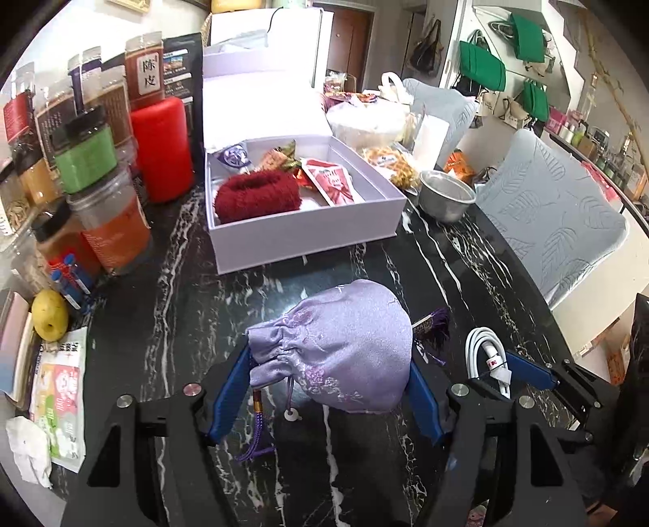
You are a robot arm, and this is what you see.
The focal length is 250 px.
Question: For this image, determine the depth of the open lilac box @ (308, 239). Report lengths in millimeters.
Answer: approx. 258 mm

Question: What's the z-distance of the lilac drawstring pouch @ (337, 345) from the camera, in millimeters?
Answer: approx. 87 mm

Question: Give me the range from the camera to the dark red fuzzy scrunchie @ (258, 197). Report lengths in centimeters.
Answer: approx. 25.5 cm

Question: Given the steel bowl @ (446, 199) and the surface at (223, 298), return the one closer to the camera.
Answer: the surface at (223, 298)

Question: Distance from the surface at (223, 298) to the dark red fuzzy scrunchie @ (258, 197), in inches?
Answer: approx. 4.5 in

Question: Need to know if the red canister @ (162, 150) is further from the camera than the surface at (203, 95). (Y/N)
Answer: N

